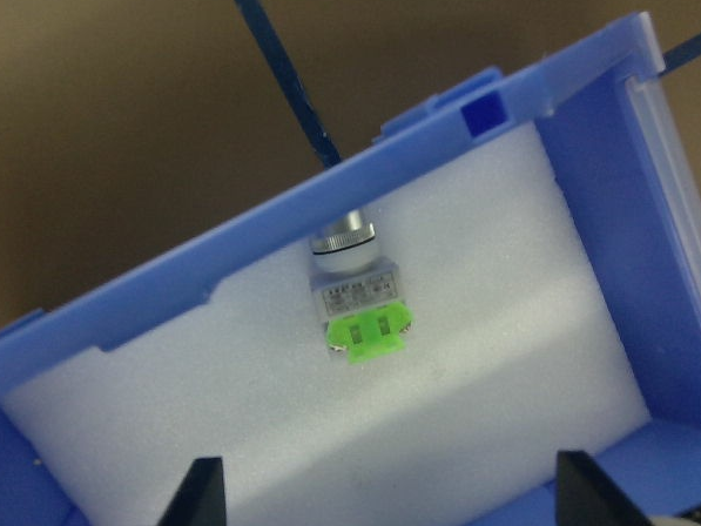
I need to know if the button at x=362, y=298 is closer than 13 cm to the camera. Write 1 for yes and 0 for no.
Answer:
0
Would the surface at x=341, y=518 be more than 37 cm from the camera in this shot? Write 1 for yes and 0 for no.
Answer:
0
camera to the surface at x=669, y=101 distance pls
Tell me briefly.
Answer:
Approximately 27.6 cm.
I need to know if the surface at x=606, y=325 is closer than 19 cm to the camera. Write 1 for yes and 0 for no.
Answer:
0
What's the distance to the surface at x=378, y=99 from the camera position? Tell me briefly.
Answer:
It's roughly 26.0 cm from the lens.
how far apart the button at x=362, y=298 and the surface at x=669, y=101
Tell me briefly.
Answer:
18.7 cm
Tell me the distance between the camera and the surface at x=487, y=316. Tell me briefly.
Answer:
The surface at x=487, y=316 sits about 27.8 cm away.
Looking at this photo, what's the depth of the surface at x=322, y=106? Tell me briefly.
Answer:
It's about 25.8 cm away.
